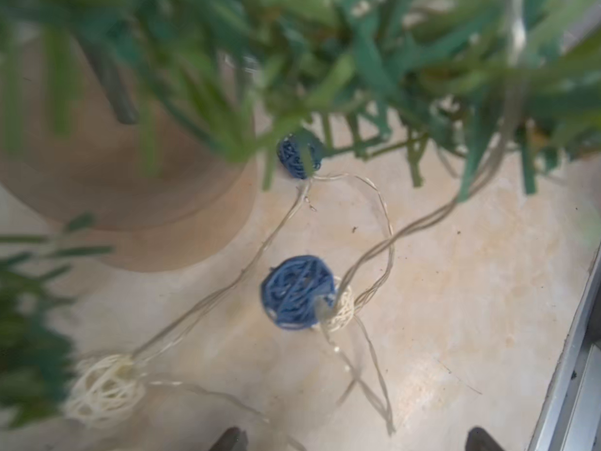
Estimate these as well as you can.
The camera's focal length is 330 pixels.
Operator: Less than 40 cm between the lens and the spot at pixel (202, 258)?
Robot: Yep
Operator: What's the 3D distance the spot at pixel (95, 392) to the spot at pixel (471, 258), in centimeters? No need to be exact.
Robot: 23
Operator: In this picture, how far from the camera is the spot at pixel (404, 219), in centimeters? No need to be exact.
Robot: 23
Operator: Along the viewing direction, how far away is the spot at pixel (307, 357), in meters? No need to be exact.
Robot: 0.18
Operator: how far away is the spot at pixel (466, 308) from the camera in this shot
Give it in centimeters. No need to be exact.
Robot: 21
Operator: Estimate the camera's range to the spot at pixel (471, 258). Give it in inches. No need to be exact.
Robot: 9
